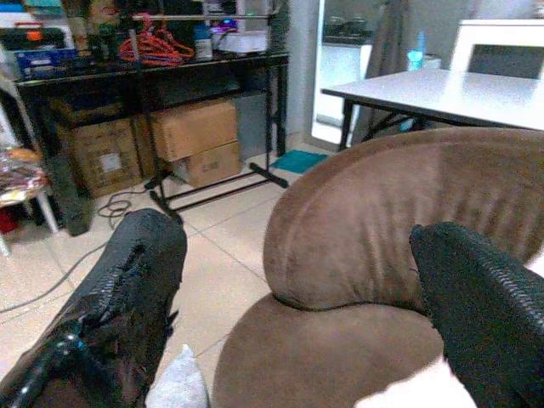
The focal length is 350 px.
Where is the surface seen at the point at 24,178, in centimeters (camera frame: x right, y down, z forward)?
(-95.7, -8.6, 133.6)

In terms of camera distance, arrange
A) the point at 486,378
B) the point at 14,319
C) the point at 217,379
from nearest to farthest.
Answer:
the point at 486,378 < the point at 217,379 < the point at 14,319

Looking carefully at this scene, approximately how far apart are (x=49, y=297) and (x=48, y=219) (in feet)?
1.37

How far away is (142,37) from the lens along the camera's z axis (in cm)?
135.5

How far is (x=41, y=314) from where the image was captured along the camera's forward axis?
114.6 cm

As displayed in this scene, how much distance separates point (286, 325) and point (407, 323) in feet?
0.76

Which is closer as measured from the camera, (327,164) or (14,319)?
(327,164)

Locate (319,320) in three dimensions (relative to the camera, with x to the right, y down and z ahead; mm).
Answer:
(89, 228, 654)

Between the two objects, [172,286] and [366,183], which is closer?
[172,286]

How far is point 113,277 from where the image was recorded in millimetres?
66

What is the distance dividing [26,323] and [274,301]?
2.981 feet

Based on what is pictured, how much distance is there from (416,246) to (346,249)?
549 millimetres

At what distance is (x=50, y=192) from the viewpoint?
148.8 centimetres

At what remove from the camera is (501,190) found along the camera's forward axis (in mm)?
592

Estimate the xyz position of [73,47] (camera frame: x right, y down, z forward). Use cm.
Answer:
(-96.7, -74.5, 168.5)

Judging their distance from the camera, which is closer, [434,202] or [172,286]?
[172,286]

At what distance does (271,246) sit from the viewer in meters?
0.66

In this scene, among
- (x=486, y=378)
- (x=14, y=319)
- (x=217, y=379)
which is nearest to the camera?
(x=486, y=378)

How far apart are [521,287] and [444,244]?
0.90 inches

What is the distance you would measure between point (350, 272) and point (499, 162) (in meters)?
0.33

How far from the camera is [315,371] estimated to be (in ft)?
1.82

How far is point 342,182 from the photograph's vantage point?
63.9 cm

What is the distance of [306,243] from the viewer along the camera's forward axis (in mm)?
625
